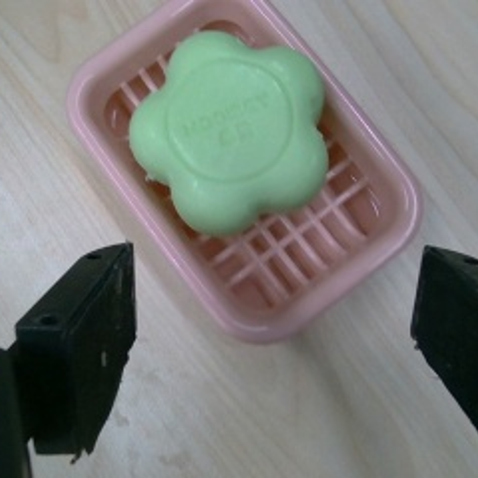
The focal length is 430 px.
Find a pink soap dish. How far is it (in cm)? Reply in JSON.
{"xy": [369, 251], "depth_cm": 14.6}
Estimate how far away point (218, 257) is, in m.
0.162
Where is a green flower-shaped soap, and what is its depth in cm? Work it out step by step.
Pixel: (230, 146)
Edge pixels: (229, 34), (229, 234)
Apparent size = 234 - 34 = 200 px
Real size: about 6.2 cm
Depth = focal length * real size / apparent size = 430 * 6.2 / 200 = 13.3 cm
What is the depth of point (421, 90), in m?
0.181
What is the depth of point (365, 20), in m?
0.185
